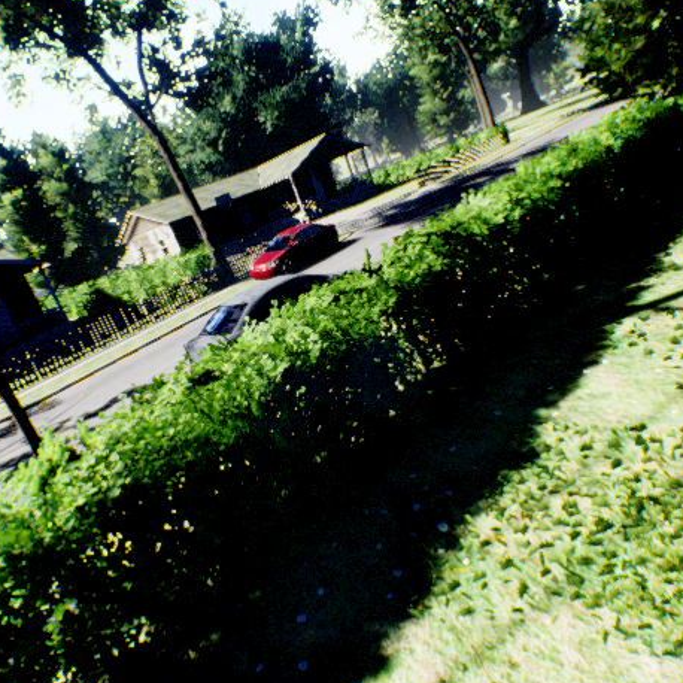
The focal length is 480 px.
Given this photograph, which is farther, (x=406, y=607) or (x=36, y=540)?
(x=406, y=607)

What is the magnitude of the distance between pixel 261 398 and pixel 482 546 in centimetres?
232

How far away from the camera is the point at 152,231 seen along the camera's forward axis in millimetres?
40349

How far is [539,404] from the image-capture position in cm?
597

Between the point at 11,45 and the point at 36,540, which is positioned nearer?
the point at 36,540

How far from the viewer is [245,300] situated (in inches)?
389

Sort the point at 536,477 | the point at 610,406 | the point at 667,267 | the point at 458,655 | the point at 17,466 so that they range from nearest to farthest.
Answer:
1. the point at 458,655
2. the point at 536,477
3. the point at 610,406
4. the point at 667,267
5. the point at 17,466

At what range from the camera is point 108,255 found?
68024 millimetres

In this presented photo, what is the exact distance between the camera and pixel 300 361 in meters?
4.68

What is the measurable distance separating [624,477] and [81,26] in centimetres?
2402

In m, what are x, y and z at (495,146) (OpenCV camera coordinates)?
(13.07, -16.99, 42.11)

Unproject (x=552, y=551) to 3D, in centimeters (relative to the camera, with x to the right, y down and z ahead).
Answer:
(164, 165, 410)

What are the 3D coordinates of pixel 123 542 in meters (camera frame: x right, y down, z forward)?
(-1.69, 1.52, 3.57)

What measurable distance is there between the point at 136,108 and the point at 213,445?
24095 mm

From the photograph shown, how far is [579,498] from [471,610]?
1.45 meters

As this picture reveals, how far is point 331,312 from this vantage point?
5248 mm

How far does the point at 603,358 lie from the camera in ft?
21.2

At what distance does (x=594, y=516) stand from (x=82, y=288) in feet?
131

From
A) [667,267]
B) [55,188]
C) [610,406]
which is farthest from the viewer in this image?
[55,188]

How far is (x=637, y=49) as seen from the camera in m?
17.5

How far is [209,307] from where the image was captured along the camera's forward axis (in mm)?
19426

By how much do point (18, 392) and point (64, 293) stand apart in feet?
89.0

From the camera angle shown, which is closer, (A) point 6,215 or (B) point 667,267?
(B) point 667,267
